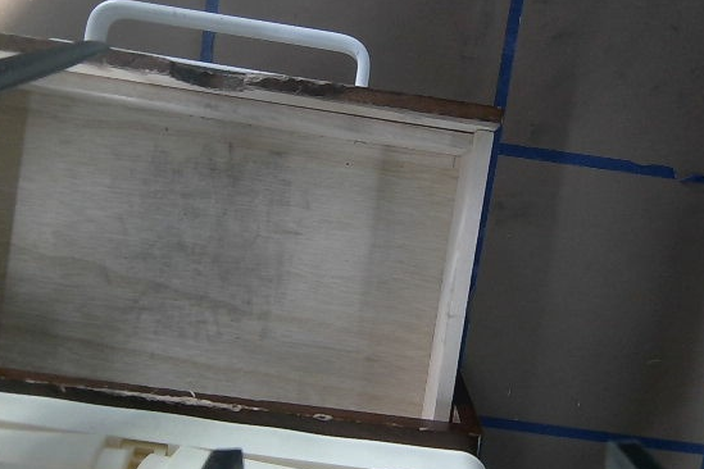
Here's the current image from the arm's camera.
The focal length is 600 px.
What would it take, sideways and vertically, for the arm to point at the handle at column 113, row 9 (millimeters)? No need to be exact. Return JSON. Count right and down as positive.
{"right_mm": -162, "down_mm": -170}
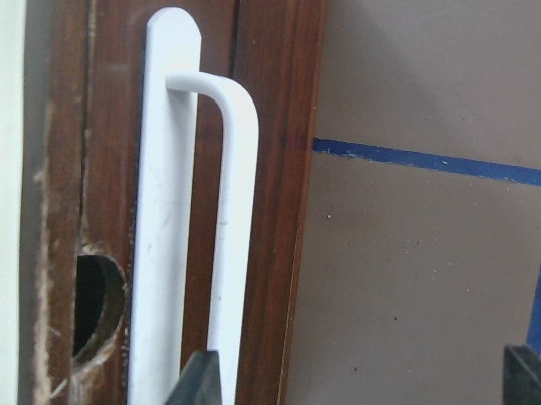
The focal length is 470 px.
What would it take, sideways and vertically, for the arm to point at the handle at column 173, row 81 (millimeters)? No need to be exact. Return JSON. Positive means right and down.
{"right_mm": -63, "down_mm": -94}
